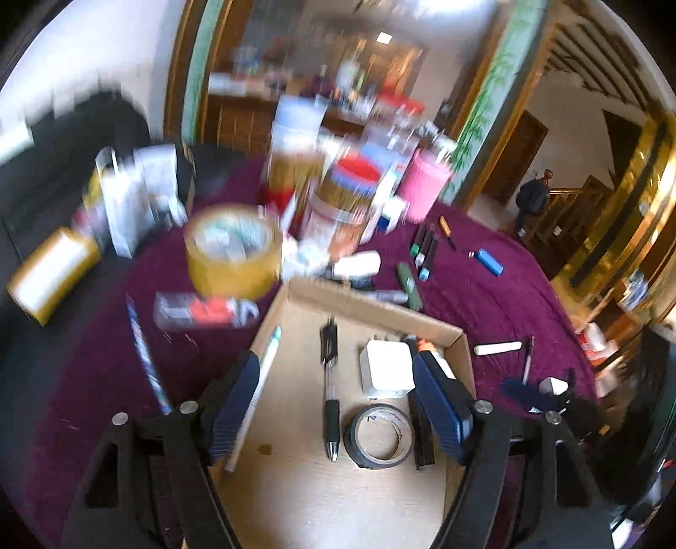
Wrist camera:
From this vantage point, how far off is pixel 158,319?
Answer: About 20.9 cm from the camera.
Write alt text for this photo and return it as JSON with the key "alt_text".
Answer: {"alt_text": "A gripper over a cardboard tray holding pens and a roll of tape, on a cluttered table with a purple cloth."}
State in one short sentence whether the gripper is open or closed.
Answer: The gripper is open.
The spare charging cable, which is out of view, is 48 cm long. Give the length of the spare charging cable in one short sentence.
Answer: The spare charging cable is 48 cm long.
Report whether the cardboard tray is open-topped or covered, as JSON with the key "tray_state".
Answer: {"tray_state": "open-topped"}
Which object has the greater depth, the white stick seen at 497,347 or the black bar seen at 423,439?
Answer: The white stick is more distant.
